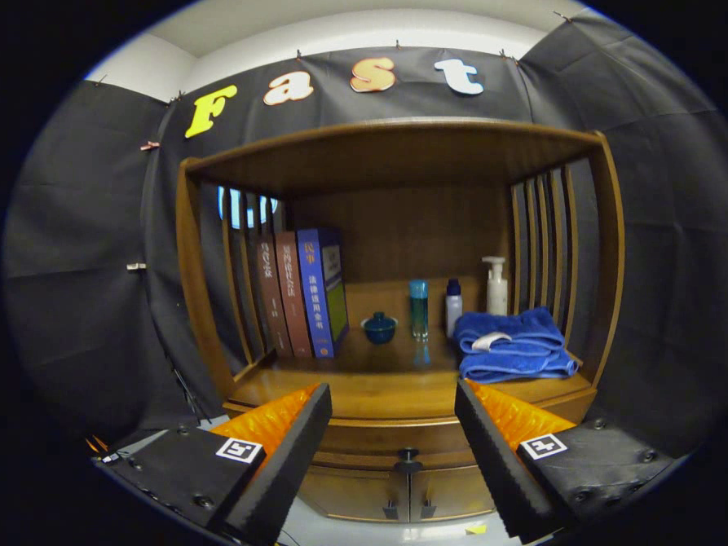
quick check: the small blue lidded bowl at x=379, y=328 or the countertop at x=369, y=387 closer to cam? The nearer one is the countertop.
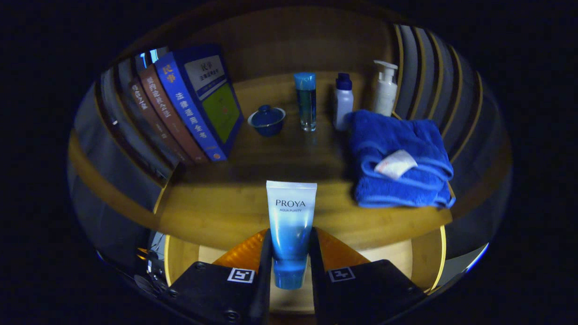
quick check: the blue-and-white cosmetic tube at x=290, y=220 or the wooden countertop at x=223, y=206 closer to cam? The nearer one is the blue-and-white cosmetic tube.
